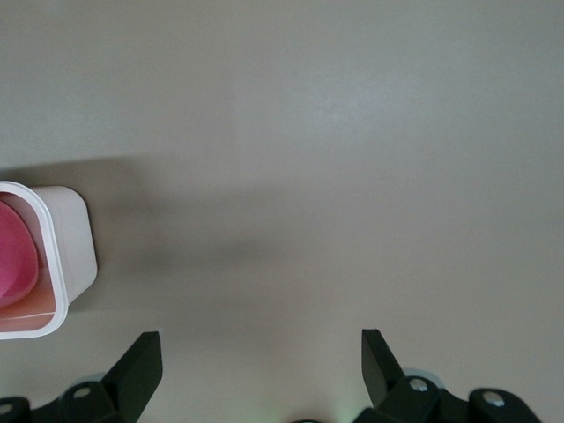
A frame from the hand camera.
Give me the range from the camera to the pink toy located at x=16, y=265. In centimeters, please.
Roughly 54.2 cm.
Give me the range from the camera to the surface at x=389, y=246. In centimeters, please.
Roughly 61.1 cm.
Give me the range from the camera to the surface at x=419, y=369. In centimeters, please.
Roughly 66.0 cm.
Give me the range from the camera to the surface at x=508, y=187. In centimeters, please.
Roughly 58.2 cm.
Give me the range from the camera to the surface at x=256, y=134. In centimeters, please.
Roughly 57.9 cm.
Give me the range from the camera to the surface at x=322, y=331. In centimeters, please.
Roughly 65.0 cm.
